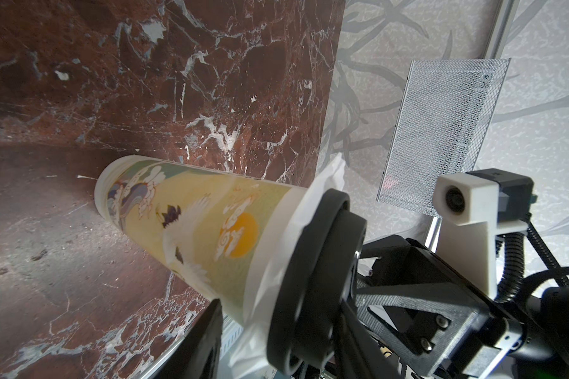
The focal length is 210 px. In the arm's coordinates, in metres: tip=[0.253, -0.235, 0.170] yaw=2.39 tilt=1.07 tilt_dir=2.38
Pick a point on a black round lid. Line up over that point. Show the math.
Black round lid: at (318, 262)
Where the gripper would land: (135, 235)
Gap right in the image ~ 0.009 m
Gap up in the image ~ 0.027 m (as if seen from straight overhead; perspective puts the point's pixel below the landing spot)
Image right, in the arm's axes = (cos(yaw), sin(yaw)) = (cos(2.39), sin(2.39)) = (-0.731, 0.683)
Image up, in the arm's axes = (-sin(yaw), cos(yaw)) = (-0.683, -0.731)
Move = gap right * image right + gap up * image up = 0.009 * (-0.731, 0.683) + 0.027 * (-0.683, -0.731) = (-0.025, -0.014) m
New position = tip + move = (0.253, -0.235) + (-0.025, -0.014) = (0.228, -0.249) m
Length of the move = sqrt((-0.025)**2 + (-0.014)**2) = 0.029 m
Lined up before moving (within 0.02 m)? 0.029 >= 0.02, so no
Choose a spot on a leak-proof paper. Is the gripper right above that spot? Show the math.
Leak-proof paper: at (328, 177)
Where the gripper would land: (135, 235)
Gap right in the image ~ 0.045 m
Gap up in the image ~ 0.044 m
Image right, in the arm's axes = (cos(yaw), sin(yaw)) = (cos(2.39), sin(2.39)) = (-0.731, 0.683)
Image up, in the arm's axes = (-sin(yaw), cos(yaw)) = (-0.683, -0.731)
Move = gap right * image right + gap up * image up = 0.045 * (-0.731, 0.683) + 0.044 * (-0.683, -0.731) = (-0.063, -0.001) m
New position = tip + move = (0.253, -0.235) + (-0.063, -0.001) = (0.190, -0.236) m
Length of the move = sqrt((-0.063)**2 + (-0.001)**2) = 0.063 m
Lined up (within 0.02 m)? 0.063 >= 0.02, so no
